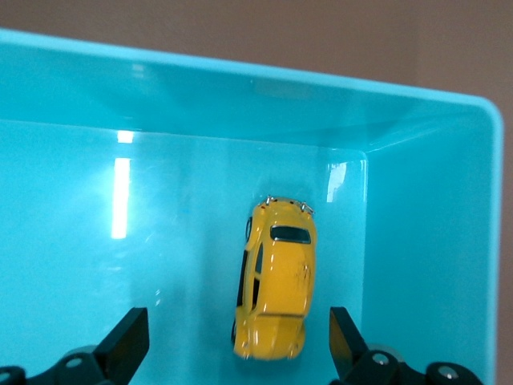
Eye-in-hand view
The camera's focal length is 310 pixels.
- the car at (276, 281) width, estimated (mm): 45
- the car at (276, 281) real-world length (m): 0.09
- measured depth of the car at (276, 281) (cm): 18
